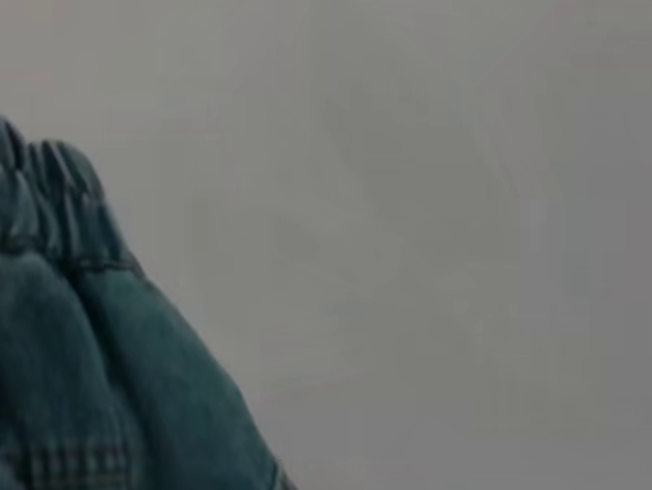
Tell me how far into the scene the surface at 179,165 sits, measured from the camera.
About 45.3 centimeters

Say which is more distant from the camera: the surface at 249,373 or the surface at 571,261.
The surface at 249,373

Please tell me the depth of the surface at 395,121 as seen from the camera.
About 36.3 centimeters

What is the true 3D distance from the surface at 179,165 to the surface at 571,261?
About 19.6 centimeters

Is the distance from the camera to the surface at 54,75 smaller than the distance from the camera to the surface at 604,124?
No

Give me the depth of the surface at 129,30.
About 44.1 centimeters

